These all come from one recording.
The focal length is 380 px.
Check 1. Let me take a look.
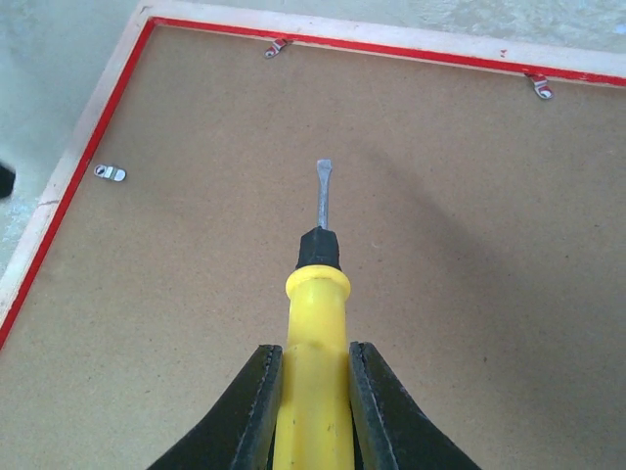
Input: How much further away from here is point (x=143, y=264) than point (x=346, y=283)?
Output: Approx. 105 mm.
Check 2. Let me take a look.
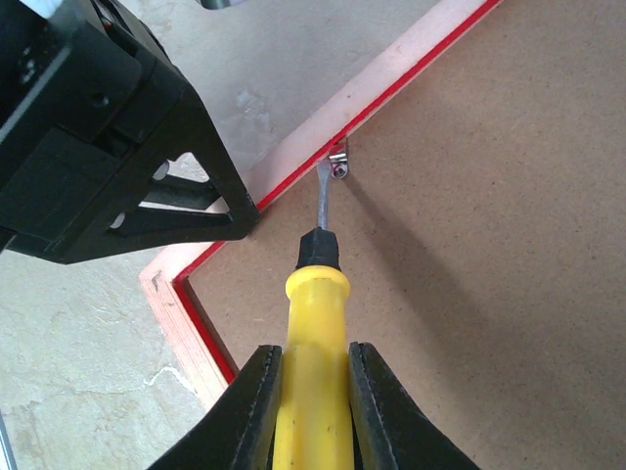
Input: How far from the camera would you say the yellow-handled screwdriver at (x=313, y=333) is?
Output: Approx. 95 mm.
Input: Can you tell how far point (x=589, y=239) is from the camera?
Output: Approx. 134 mm.
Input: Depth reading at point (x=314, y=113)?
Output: Approx. 188 mm.
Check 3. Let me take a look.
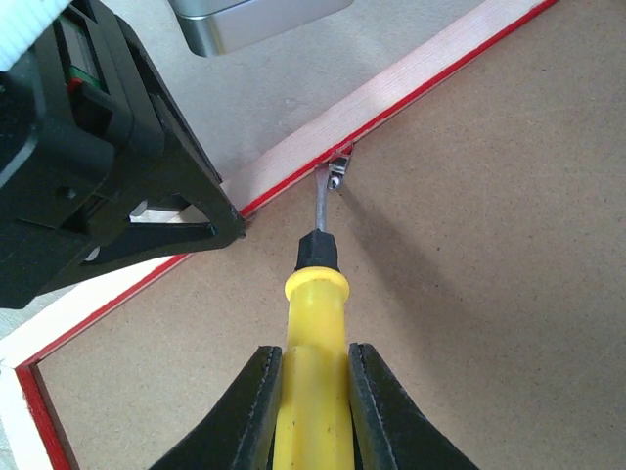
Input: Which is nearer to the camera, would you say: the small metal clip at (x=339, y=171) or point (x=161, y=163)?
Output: Point (x=161, y=163).
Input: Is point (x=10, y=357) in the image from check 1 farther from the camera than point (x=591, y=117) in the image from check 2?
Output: Yep.
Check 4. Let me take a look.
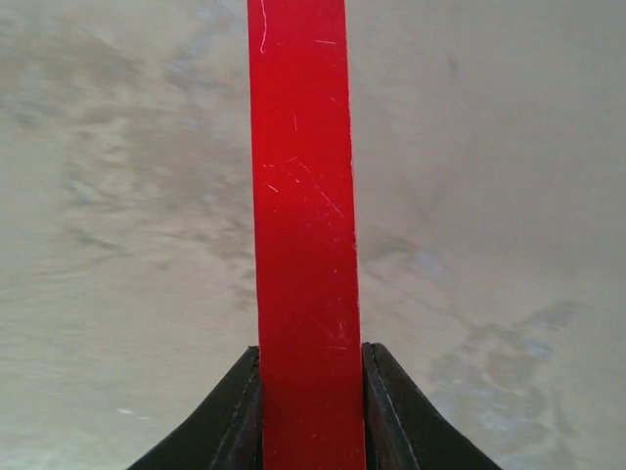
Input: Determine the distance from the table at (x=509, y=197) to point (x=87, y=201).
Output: Approx. 220 mm.
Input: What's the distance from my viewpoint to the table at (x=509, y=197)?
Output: Approx. 211 mm.
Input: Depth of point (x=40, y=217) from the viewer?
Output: Approx. 182 mm.
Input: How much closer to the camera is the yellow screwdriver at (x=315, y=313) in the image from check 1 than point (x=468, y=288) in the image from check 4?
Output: 103 mm.
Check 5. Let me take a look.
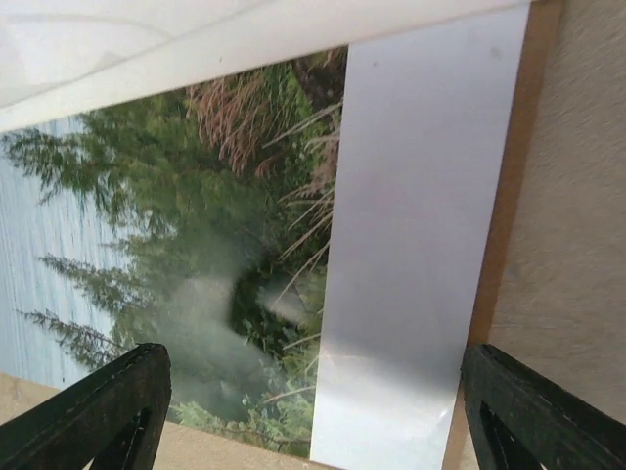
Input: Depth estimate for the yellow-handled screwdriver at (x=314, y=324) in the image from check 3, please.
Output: Approx. 95 mm.
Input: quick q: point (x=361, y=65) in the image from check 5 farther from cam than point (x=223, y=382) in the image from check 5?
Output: Nope.
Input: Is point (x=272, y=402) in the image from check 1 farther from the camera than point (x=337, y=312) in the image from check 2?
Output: Nope.
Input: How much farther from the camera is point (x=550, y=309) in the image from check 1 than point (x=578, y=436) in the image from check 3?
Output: 49 mm.
